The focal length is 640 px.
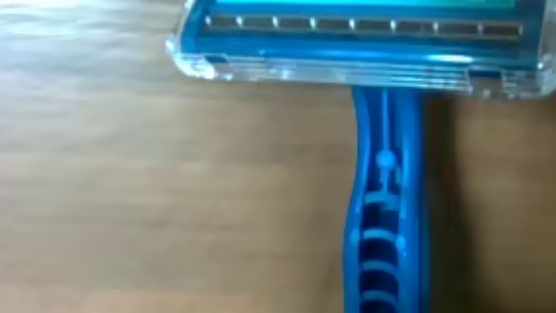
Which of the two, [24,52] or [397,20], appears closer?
[397,20]

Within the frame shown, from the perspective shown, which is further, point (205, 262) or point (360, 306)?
point (205, 262)

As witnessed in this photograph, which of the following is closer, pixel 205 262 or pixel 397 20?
pixel 397 20

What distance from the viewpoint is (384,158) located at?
8.6 centimetres

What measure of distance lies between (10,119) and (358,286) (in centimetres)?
6.0

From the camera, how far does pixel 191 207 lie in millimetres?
108

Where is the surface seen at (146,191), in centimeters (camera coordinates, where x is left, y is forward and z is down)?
(2.0, 10.8, 0.6)

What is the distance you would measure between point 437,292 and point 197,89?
0.172ft

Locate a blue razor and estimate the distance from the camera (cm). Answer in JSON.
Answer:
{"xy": [388, 178], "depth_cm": 8.6}

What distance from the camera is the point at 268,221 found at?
108mm

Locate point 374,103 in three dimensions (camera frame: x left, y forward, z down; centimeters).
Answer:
(-1.3, 8.6, -0.7)

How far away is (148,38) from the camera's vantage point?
10.0 centimetres

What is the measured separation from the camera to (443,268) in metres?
0.11

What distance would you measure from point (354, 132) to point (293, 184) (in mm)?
13

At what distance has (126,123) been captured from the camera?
4.11 inches

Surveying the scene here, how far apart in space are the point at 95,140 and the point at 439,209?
2.19 inches

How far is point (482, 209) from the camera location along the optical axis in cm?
10.3

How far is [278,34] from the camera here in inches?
3.08
